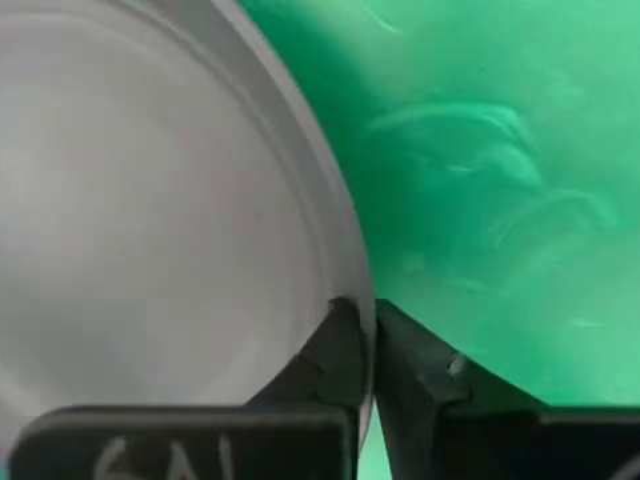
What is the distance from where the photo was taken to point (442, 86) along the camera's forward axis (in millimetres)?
97

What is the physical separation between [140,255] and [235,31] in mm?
69

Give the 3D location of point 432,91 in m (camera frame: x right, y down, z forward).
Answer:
(0.025, -0.033, 0.098)

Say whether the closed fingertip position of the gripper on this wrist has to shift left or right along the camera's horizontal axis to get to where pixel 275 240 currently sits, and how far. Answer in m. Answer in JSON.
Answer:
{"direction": "left", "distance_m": 0.022}

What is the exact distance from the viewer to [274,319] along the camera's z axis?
0.124 m

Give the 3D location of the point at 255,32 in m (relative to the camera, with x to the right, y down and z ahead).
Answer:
(-0.015, -0.047, 0.099)

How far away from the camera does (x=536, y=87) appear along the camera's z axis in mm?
93

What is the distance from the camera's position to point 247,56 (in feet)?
0.333

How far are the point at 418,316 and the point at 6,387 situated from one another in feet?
0.509

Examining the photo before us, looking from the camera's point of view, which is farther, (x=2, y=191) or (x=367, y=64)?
(x=2, y=191)

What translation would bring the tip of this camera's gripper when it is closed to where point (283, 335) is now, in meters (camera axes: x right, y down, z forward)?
(-0.021, 0.008, 0.015)

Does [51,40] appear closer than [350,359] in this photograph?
No

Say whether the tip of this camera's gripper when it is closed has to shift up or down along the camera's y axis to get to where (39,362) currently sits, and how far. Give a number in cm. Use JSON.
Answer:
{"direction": "down", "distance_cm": 2.4}

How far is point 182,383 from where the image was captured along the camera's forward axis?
14.1cm

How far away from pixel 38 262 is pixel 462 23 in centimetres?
14.0

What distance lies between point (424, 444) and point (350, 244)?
50 millimetres

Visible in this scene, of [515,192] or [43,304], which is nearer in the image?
[515,192]

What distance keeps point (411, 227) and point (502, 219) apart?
2.2cm

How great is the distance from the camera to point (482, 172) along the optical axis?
0.102 m

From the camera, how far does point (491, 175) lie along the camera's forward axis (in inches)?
4.02

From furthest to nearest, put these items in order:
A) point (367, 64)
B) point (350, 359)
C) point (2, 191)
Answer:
point (2, 191)
point (367, 64)
point (350, 359)

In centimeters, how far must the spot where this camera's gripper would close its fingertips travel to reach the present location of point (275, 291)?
2.6

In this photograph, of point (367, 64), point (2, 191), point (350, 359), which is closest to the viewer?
point (350, 359)

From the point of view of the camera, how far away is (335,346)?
7.8 cm

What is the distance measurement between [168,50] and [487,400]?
0.337 ft

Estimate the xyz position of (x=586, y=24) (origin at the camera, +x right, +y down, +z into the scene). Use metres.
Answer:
(0.053, -0.043, 0.087)

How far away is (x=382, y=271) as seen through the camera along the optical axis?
118 millimetres
